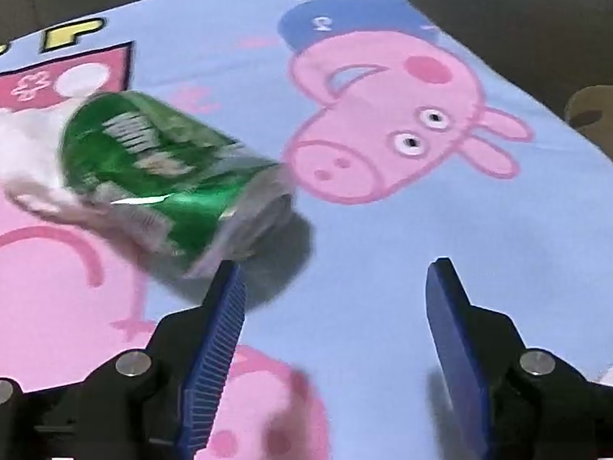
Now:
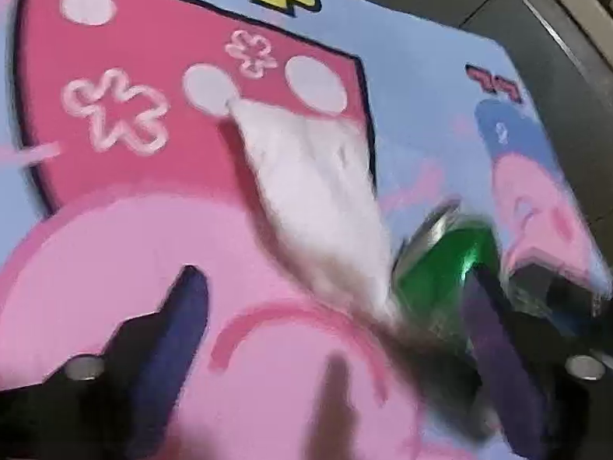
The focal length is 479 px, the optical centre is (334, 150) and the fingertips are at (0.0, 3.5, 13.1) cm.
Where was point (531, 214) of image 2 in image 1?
[362, 77]
